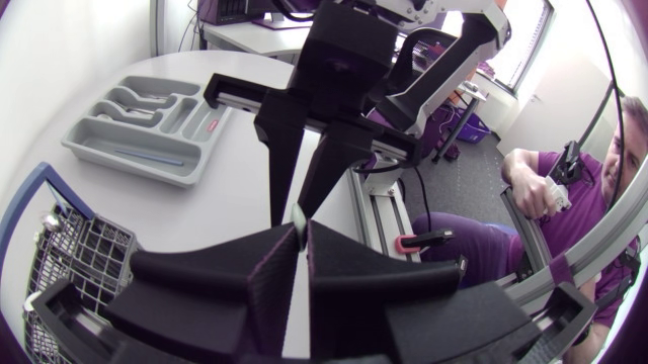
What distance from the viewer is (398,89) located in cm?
95.5

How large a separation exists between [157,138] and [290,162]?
1.148 feet

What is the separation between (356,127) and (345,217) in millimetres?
266

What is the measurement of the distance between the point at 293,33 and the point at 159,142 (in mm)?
1042

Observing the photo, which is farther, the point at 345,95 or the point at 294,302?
the point at 294,302

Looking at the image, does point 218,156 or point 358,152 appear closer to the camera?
point 358,152

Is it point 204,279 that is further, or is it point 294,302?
point 294,302

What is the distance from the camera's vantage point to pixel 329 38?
9.1 cm

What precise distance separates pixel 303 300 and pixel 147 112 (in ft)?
1.684

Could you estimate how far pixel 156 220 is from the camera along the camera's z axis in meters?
0.285

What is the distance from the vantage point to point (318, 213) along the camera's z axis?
1.232 feet

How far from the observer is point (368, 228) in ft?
1.089

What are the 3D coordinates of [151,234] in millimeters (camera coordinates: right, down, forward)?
(-244, 103, 269)

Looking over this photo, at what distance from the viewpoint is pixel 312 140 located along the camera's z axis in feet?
1.647

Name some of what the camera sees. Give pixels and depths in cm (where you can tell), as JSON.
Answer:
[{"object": "organizer", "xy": [142, 120], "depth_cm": 39.2}, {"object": "basket", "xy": [70, 252]}]

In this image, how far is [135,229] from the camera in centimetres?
26.4

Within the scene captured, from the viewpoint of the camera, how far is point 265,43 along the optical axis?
0.907 m

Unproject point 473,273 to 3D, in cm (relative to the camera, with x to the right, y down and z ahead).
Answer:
(50.1, 34.3, 53.7)
